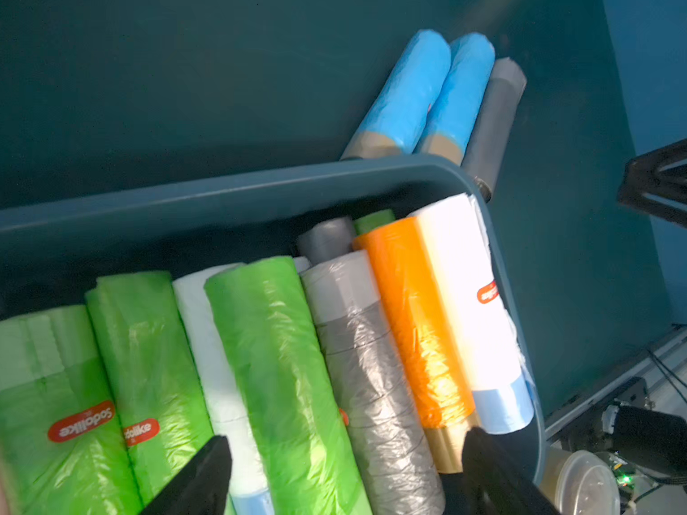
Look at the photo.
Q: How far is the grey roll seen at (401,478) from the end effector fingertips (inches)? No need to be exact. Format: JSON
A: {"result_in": 3}
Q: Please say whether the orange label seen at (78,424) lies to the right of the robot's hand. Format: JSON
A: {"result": false}
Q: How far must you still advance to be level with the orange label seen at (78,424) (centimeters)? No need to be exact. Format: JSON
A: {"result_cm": 3}
